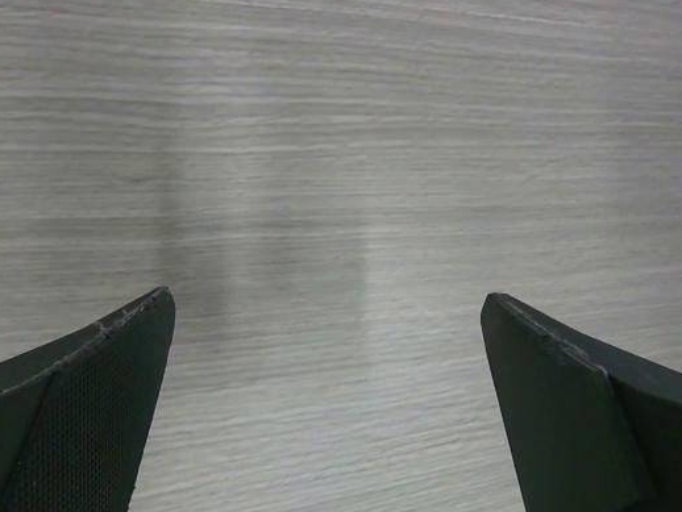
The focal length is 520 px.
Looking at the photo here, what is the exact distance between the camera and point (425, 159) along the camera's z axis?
0.243m

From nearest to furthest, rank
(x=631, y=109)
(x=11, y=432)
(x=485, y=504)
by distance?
1. (x=11, y=432)
2. (x=485, y=504)
3. (x=631, y=109)

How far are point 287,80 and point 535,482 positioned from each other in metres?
0.177

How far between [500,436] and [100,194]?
0.714 ft

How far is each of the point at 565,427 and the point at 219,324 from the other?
14.9cm

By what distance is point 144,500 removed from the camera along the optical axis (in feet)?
0.684

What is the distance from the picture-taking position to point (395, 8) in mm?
235

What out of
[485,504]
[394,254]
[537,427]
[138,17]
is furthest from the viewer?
[485,504]

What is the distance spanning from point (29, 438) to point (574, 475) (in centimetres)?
9.4

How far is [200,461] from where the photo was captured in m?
0.215

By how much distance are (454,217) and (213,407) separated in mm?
139

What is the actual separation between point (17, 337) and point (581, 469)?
0.191 m

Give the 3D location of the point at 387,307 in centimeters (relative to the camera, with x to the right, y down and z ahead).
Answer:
(2.2, 2.4, 24.0)

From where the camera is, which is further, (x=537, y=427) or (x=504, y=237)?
(x=504, y=237)

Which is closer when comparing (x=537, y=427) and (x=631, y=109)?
(x=537, y=427)

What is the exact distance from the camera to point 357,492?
238 mm

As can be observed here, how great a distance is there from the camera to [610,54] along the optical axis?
27.6 cm

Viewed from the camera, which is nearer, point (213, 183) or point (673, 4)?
point (213, 183)

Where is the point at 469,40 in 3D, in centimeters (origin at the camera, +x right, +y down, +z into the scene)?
(6.3, -10.5, 24.8)

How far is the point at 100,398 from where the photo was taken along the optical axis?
4.06 inches

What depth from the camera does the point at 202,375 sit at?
21.4 cm

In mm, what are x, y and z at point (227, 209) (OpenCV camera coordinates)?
(-47, -19, 214)

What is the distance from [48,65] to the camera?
0.191 m
